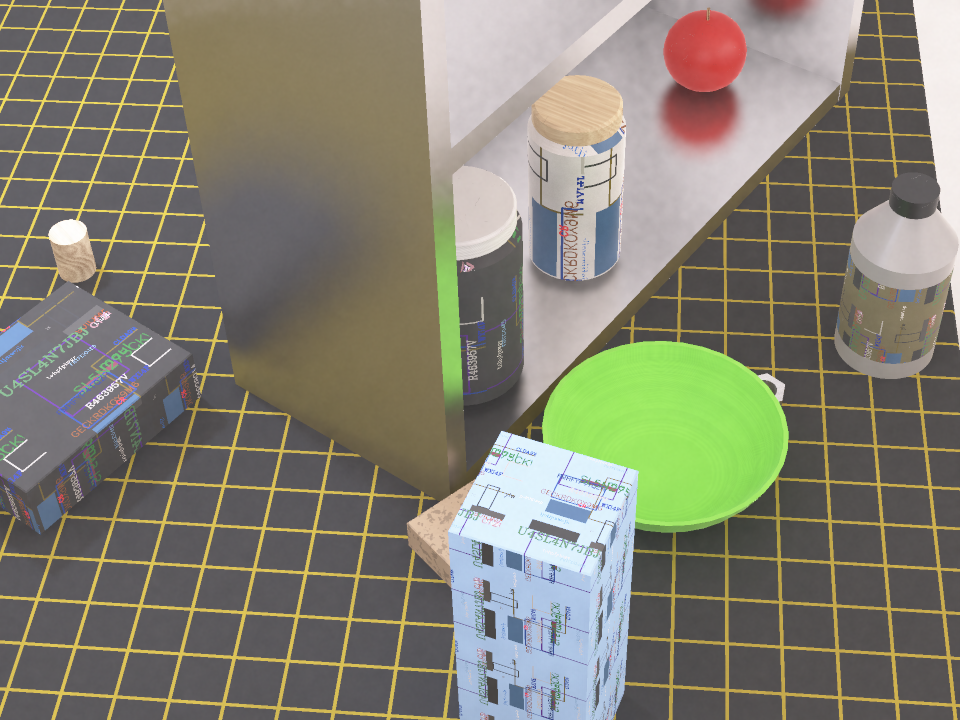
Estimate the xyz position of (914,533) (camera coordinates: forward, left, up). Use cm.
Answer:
(106.7, -27.0, -10.8)

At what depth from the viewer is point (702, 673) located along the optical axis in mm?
1001

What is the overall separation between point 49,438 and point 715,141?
0.55 m

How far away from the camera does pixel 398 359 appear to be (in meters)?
1.02

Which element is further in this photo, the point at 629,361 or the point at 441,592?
the point at 629,361

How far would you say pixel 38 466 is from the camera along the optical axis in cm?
106.7

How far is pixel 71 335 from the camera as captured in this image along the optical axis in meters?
1.15

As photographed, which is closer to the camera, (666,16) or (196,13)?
(196,13)

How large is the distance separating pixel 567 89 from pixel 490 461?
364 millimetres

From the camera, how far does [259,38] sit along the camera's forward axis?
910 millimetres

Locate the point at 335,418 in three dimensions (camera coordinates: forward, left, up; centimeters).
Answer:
(111.2, 9.4, -3.8)

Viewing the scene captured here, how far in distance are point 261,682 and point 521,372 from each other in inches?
10.71

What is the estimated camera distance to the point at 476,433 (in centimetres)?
111.0

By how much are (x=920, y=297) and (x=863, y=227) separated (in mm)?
58

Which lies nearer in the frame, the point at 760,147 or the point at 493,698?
the point at 493,698

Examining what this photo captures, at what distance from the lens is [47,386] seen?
1.11 m

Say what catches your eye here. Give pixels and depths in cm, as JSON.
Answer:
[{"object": "cylinder", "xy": [72, 251], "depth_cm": 122.1}, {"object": "box", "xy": [542, 584], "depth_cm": 82.5}]

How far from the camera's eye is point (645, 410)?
1130mm
